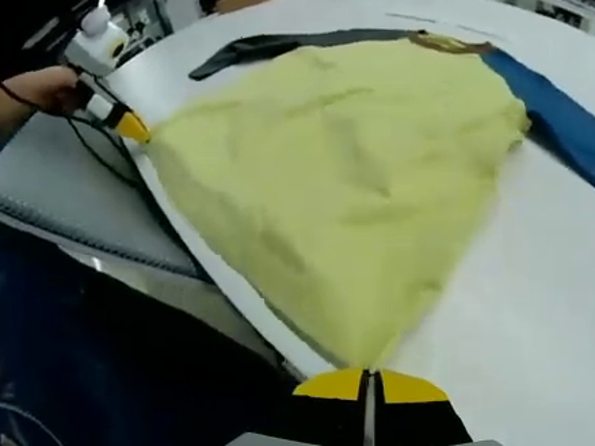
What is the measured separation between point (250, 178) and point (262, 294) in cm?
9.5

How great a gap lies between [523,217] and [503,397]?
110mm

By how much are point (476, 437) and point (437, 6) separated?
33.36 inches

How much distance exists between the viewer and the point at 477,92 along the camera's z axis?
21.9 cm

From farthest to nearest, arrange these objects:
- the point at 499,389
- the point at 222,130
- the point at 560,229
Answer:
the point at 222,130 > the point at 560,229 > the point at 499,389

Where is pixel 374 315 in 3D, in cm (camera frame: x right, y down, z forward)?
(3.6, 4.4, 12.8)

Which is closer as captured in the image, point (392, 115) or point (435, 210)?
point (435, 210)

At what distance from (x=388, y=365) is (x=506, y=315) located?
6.5 centimetres

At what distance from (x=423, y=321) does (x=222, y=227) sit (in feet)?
0.460

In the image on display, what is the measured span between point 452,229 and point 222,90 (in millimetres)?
348

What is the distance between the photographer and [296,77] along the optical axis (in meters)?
0.315

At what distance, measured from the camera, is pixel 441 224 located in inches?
5.75

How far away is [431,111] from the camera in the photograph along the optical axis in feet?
0.699

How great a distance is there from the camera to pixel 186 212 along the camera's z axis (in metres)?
0.219

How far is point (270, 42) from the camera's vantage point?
0.437m

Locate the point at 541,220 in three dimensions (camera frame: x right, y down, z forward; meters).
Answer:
(0.149, -0.003, 0.131)

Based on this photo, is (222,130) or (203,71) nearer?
(222,130)

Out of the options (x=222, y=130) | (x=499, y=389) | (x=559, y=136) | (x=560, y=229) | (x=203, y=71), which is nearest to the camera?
(x=499, y=389)

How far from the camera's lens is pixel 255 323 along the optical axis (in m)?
0.147

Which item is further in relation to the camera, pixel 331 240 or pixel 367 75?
pixel 367 75

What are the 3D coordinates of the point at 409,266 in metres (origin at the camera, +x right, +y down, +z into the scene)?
(0.057, 0.022, 0.138)

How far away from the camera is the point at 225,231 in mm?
192

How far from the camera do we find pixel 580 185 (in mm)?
135
